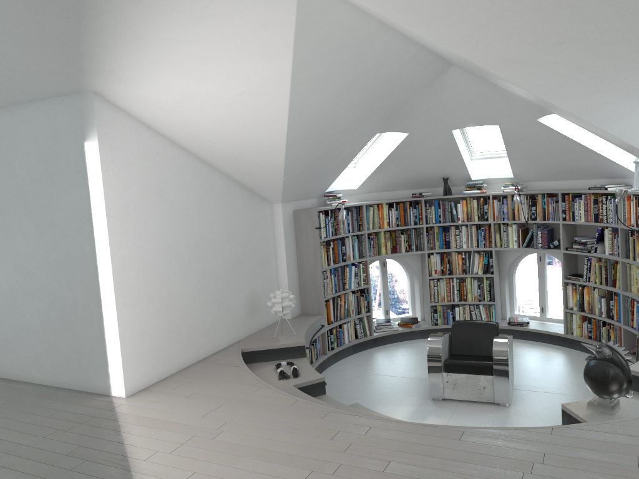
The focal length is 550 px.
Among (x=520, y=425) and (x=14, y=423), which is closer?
(x=14, y=423)

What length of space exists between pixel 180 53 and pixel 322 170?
9.97 feet

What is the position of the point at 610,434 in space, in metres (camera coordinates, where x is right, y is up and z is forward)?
(1.85, -1.35, 3.52)

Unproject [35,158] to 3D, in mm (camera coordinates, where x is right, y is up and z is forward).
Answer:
(-2547, 575, 4956)

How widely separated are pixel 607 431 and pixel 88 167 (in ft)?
14.3

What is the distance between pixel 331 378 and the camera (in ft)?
22.1

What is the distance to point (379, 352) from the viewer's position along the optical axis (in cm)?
761

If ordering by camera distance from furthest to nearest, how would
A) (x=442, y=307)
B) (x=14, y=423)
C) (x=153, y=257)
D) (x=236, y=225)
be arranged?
(x=442, y=307) → (x=236, y=225) → (x=153, y=257) → (x=14, y=423)

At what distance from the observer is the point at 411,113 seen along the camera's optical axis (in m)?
6.56

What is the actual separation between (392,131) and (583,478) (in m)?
4.52

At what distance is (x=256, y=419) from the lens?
13.6 feet

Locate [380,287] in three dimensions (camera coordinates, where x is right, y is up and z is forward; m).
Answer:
(1.76, -1.86, 15.86)

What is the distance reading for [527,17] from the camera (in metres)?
3.09

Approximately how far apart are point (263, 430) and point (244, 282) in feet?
8.48

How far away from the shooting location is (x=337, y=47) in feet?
13.1

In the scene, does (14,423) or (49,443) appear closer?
(49,443)

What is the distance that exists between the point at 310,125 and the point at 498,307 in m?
4.39

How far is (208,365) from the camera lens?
17.9 ft

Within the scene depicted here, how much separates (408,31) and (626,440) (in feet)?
9.65

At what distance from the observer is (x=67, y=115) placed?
471 centimetres

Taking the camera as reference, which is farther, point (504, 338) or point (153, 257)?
point (504, 338)

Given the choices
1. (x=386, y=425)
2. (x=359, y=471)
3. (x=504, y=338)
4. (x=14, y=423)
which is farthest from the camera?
(x=504, y=338)

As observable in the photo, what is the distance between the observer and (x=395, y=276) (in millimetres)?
26946
